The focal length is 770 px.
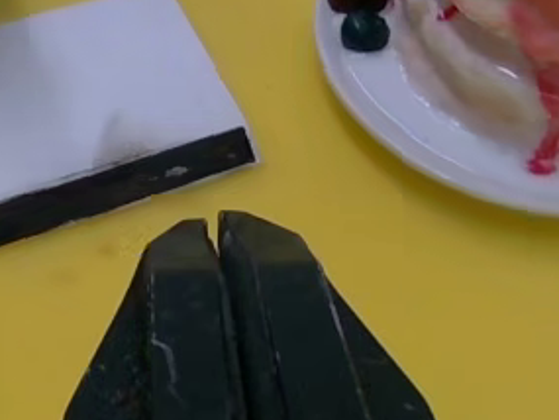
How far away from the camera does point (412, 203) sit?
8.72 inches

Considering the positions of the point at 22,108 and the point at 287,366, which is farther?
the point at 22,108

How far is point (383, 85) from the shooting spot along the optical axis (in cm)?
22.3

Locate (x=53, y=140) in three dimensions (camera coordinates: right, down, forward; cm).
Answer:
(-6.3, -1.9, 20.8)

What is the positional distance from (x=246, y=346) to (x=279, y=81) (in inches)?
6.78

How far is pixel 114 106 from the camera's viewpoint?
21.7cm

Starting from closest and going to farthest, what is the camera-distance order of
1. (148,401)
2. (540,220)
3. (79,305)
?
(148,401)
(79,305)
(540,220)

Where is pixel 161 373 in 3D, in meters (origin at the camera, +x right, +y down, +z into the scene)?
(-0.010, 0.014, 0.066)

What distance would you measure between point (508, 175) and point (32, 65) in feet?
0.454

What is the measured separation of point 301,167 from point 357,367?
0.152 metres

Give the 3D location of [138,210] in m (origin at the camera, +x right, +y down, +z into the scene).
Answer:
(-0.038, 0.000, 0.205)

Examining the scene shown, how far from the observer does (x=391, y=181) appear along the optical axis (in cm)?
22.4

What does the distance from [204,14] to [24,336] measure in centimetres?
12.1

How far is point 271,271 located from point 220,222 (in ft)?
0.062

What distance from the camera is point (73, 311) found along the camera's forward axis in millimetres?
188

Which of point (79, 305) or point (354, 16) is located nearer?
point (79, 305)

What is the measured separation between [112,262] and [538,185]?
113 mm

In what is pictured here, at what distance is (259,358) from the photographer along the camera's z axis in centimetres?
7.0

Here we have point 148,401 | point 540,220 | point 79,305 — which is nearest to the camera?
point 148,401

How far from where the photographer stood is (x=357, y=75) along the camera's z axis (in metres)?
0.225

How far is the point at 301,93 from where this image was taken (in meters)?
0.235

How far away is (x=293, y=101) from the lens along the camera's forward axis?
0.233 metres

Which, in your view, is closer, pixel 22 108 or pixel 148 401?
pixel 148 401
